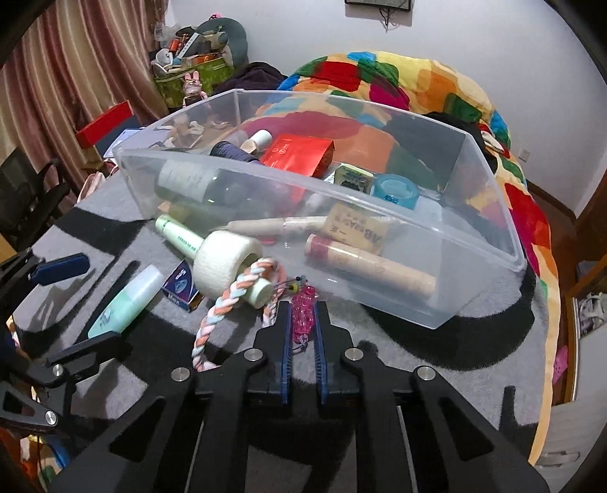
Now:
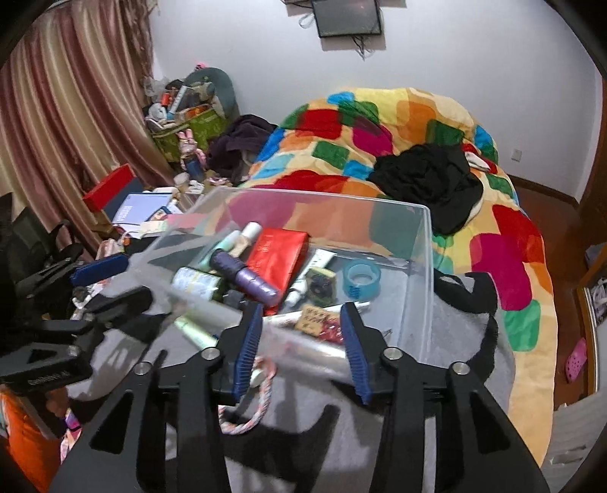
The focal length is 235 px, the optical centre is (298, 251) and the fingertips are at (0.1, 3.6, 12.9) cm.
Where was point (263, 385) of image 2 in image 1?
[268, 306]
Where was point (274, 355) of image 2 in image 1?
[291, 259]
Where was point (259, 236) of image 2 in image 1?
[274, 141]
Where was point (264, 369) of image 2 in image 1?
[272, 281]
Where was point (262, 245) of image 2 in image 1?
[278, 148]
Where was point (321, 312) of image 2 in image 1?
[356, 215]
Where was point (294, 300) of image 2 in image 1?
[317, 204]
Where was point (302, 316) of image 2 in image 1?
[330, 217]
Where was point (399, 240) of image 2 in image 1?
[435, 167]
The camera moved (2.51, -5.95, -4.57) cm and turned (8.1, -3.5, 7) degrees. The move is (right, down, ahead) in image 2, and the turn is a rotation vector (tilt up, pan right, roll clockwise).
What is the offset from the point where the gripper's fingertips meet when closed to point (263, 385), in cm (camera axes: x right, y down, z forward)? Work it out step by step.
Same point in image 1: (268, 306)
Lens distortion: too large to triangulate
Depth by eye: about 16.5 cm
Right of the camera: about -2.8 cm
Down from the camera: about 10.8 cm
From the fingertips = (right, down, depth) - fingertips = (-2.8, 10.8, 16.5) - (0.1, 3.6, 12.9) = (-2.9, 7.2, 3.6) cm
If I closed now, would that point be between the fingertips? no
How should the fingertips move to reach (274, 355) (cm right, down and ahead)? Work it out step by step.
Same point in image 1: (291, 259)
Lens distortion: too large to triangulate
Depth by eye: about 17.5 cm
Right of the camera: about -1.9 cm
Down from the camera: about 8.3 cm
From the fingertips = (right, down, depth) - fingertips = (-1.9, 8.3, 17.5) - (0.1, 3.6, 12.9) = (-2.0, 4.7, 4.6) cm
If I closed now, would that point be between the fingertips? no
